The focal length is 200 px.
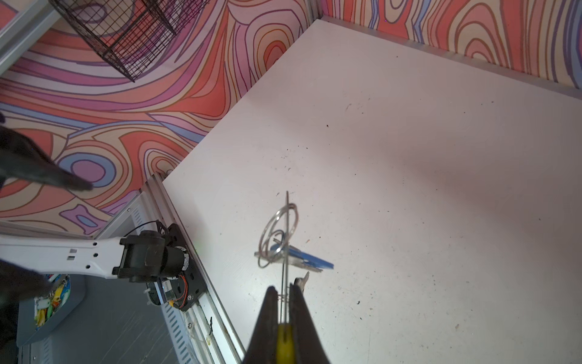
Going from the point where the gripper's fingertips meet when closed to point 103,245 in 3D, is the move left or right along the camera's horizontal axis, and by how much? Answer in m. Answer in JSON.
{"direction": "left", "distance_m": 0.307}

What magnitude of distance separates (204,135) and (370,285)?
2.063 ft

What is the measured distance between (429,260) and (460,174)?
0.157 m

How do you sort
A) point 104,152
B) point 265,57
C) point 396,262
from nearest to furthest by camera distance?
point 396,262, point 104,152, point 265,57

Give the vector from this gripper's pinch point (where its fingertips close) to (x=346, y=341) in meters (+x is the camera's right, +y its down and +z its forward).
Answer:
(0.112, 0.195, 0.239)

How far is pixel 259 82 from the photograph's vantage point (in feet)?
2.136

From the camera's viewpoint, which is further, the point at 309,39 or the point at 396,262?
the point at 309,39

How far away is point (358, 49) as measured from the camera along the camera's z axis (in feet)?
1.836

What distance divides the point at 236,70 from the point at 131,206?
0.521m

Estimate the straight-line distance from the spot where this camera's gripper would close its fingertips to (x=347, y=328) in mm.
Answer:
324

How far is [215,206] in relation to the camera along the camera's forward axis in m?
0.532

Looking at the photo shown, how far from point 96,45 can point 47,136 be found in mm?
226

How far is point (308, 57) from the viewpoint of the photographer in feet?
2.024

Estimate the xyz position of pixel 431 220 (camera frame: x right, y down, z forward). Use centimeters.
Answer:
(26.6, 6.4, 35.4)

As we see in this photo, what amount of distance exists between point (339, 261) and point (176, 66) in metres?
0.599

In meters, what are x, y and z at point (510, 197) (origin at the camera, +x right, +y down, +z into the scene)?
(0.373, 0.024, 0.329)

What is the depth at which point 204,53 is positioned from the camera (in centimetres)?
56.8

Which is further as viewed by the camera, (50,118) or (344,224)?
(50,118)

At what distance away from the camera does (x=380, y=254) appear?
36.1 centimetres

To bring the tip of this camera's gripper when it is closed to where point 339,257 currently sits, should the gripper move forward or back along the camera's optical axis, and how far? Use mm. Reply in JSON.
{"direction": "forward", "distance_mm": 289}

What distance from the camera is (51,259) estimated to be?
31.6cm

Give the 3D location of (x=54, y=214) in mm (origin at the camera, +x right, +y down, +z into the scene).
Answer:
(-609, 84, 550)

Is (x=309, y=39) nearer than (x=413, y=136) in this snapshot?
No

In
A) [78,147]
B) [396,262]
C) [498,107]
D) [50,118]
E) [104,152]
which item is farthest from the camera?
[104,152]

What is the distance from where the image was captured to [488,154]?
361 millimetres

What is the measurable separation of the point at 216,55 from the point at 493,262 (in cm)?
73.7

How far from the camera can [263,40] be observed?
25.60 inches
